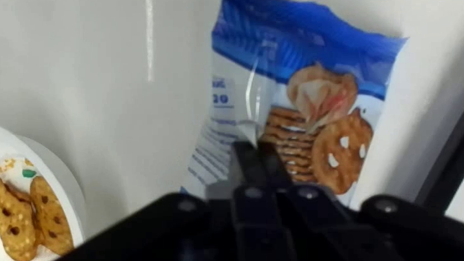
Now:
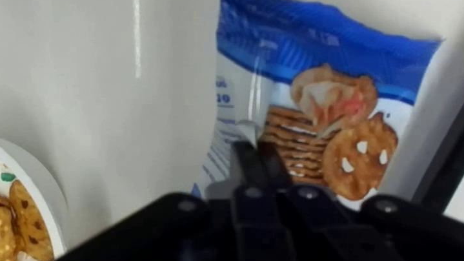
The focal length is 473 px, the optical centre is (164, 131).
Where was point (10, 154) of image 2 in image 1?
[33, 150]
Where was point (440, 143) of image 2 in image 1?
[444, 144]
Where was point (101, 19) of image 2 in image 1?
[119, 23]
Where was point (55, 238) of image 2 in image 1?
[75, 231]
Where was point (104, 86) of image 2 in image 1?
[121, 88]
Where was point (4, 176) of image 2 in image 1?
[25, 173]
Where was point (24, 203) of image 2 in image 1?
[44, 199]
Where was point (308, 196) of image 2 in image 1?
on the gripper
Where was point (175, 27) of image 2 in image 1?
[189, 32]
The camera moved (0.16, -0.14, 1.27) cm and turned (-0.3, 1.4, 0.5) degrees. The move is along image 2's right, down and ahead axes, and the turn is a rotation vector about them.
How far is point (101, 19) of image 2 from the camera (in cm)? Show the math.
Same point in image 1: (119, 23)
Lens distortion: small
Corrected for the turn = (119, 23) rotated by (0.3, -1.4, -0.5) degrees = (106, 21)
Parallax in x = 106 - 101 = 5 px, too small to triangulate
Depth by eye ≈ 27.2 cm
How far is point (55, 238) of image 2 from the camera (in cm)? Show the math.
Same point in image 1: (75, 231)
Lens distortion: small
Corrected for the turn = (75, 231) rotated by (0.3, -1.4, -0.5) degrees = (64, 230)
Parallax in x = 64 - 55 = 9 px, too small to triangulate
Depth by eye ≈ 25.0 cm
